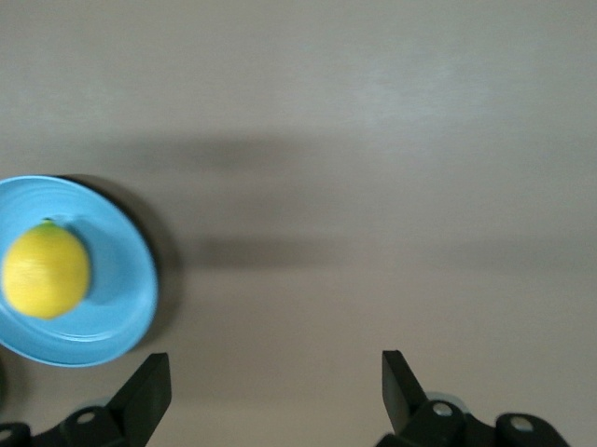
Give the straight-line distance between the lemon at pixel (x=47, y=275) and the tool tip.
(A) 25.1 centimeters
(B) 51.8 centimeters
(A)
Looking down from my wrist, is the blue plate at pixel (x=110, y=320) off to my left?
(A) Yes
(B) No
(A)
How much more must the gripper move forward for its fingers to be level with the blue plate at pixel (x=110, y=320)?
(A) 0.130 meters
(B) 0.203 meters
(B)
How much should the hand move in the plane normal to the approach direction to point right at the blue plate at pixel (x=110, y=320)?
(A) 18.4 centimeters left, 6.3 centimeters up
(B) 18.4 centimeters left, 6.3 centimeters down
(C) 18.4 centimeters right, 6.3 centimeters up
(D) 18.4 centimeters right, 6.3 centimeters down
(B)
